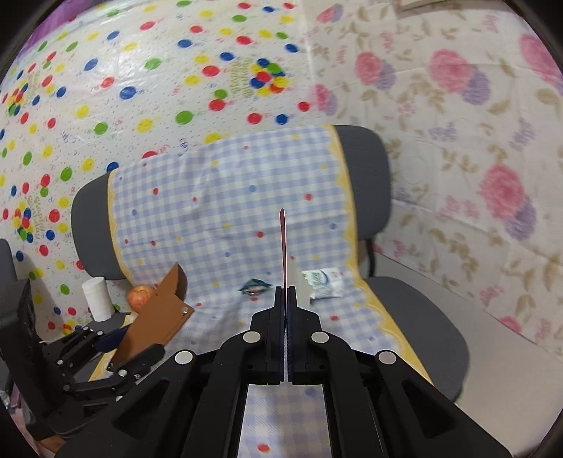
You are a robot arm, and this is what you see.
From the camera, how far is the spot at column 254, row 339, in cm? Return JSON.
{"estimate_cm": 8.0}
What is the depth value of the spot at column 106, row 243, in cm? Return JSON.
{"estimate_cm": 41.4}
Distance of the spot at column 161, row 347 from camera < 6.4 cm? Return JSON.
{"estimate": false}
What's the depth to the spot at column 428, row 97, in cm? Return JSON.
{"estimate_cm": 33.2}
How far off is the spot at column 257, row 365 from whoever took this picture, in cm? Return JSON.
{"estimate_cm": 7.1}
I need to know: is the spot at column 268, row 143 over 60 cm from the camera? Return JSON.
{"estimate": false}
